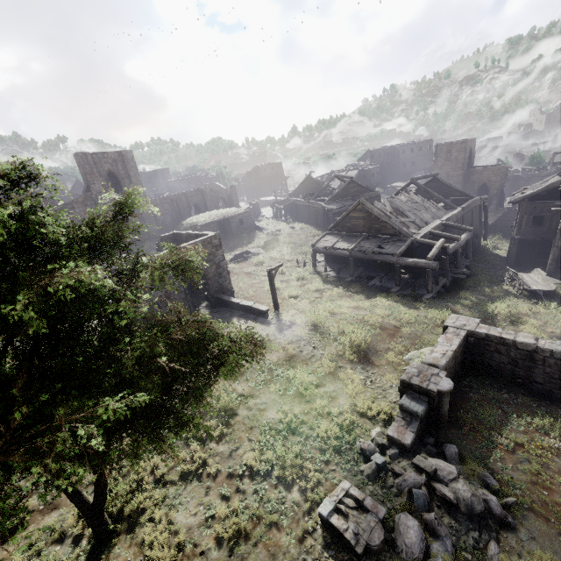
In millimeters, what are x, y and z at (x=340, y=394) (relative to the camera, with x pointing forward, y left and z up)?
(12781, -2736, -5212)

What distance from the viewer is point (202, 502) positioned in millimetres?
8844

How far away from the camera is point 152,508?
8570 millimetres

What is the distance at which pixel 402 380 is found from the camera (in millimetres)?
10914

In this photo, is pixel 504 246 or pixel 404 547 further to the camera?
pixel 504 246

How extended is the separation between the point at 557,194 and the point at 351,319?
22.2m

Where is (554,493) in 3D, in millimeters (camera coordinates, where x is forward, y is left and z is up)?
(8508, -8308, -6474)

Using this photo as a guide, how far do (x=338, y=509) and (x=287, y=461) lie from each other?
2.25 meters

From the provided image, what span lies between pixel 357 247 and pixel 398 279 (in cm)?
451

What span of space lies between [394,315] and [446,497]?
36.6 ft

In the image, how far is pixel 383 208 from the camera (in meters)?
24.8

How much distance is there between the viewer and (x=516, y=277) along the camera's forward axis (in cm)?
2122

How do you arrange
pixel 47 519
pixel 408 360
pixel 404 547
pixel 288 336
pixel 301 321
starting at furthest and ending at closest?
pixel 301 321, pixel 288 336, pixel 408 360, pixel 47 519, pixel 404 547

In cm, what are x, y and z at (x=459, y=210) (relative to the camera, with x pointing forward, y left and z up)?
(2684, -1715, 667)

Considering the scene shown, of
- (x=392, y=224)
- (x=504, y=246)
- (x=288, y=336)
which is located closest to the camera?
(x=288, y=336)

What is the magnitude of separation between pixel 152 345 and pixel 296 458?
24.9ft

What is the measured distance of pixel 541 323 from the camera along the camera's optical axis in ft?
56.7

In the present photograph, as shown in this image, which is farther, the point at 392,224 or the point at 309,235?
the point at 309,235

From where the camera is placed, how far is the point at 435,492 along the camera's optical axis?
27.5 feet

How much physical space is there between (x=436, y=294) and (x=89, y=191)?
36.6 meters

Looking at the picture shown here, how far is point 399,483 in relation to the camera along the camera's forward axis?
28.6 feet

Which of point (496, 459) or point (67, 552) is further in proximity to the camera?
point (496, 459)

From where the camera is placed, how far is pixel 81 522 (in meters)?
8.35
